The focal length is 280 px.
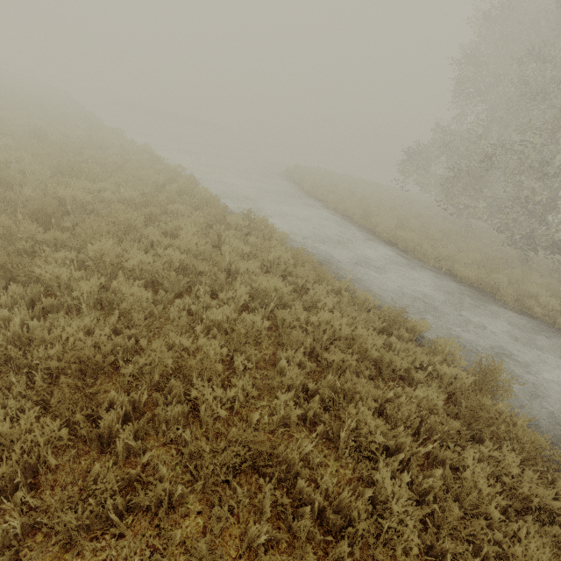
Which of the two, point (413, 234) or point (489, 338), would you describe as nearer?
point (489, 338)

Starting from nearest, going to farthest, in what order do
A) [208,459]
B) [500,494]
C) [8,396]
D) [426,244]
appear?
1. [208,459]
2. [8,396]
3. [500,494]
4. [426,244]

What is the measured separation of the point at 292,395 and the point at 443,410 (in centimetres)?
270

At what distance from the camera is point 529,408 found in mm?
5203

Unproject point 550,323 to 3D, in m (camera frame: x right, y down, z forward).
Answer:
(8.92, 1.40, 9.25)

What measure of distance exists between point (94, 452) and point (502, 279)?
506 inches

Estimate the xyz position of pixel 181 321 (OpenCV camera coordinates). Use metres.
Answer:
(-1.51, 0.62, 4.29)

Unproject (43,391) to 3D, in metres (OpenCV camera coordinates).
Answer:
(-2.48, 1.16, 2.93)

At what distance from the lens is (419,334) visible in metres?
6.47

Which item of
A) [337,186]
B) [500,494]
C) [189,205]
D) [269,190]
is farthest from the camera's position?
[337,186]

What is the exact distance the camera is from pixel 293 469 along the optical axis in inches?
117

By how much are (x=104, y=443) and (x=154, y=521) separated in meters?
0.90

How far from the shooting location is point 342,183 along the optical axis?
2447cm

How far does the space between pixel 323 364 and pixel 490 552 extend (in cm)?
266

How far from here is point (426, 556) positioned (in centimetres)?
274

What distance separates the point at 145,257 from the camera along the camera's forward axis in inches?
205

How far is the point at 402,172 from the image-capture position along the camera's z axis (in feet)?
73.5

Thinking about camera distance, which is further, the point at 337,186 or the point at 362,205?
the point at 337,186

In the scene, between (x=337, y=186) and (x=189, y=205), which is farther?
(x=337, y=186)

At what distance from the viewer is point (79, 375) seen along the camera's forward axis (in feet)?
10.2

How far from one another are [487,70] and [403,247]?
1309 cm
